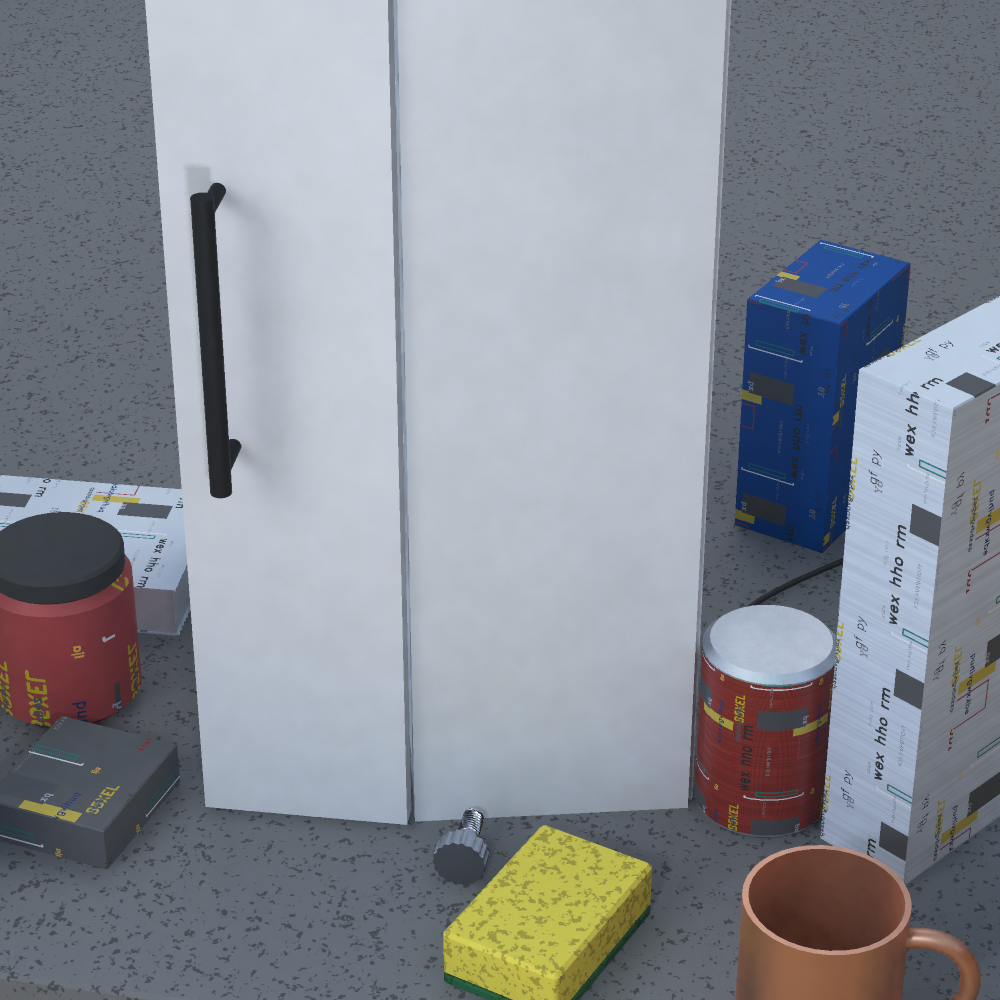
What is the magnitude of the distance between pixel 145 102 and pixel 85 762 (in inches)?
39.70

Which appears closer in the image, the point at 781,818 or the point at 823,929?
the point at 823,929

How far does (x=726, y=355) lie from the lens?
1896 mm

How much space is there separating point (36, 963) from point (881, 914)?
1.418ft

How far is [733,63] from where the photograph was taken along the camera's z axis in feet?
7.813

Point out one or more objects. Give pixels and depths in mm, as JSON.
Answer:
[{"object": "can", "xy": [764, 720], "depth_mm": 1371}, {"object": "box", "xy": [811, 387], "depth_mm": 1611}]

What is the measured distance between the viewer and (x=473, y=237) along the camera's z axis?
1.247 m

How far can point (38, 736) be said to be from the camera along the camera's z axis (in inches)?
58.93

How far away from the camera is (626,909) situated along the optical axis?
4.363 feet

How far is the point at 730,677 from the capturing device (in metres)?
1.367

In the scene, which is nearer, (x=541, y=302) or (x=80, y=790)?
(x=541, y=302)

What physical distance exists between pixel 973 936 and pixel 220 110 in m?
0.575

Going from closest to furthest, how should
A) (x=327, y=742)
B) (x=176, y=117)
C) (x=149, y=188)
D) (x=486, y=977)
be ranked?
(x=176, y=117), (x=486, y=977), (x=327, y=742), (x=149, y=188)

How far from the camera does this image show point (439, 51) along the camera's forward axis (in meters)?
1.196

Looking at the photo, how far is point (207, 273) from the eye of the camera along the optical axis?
1221 mm

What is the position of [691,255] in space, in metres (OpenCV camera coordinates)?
(0.094, -0.119, 1.262)

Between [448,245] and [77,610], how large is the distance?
353mm

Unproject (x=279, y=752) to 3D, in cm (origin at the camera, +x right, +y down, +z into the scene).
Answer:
(-12.0, 13.8, 140.9)
